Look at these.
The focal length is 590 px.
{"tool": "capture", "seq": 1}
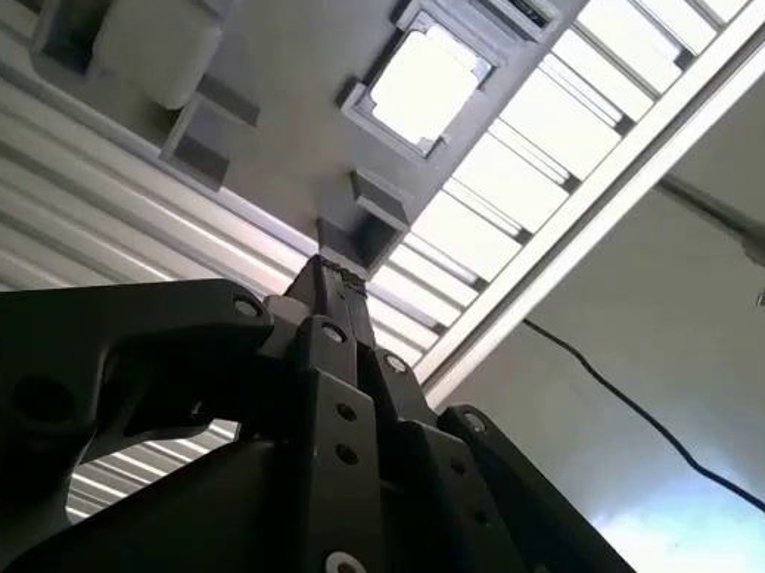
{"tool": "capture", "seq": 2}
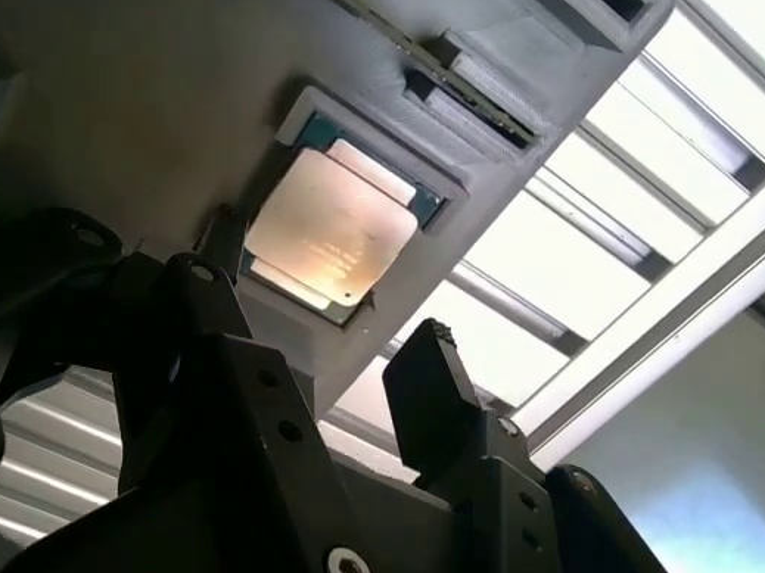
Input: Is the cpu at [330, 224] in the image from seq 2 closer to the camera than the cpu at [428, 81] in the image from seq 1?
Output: yes
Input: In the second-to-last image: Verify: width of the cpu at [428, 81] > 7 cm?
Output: no
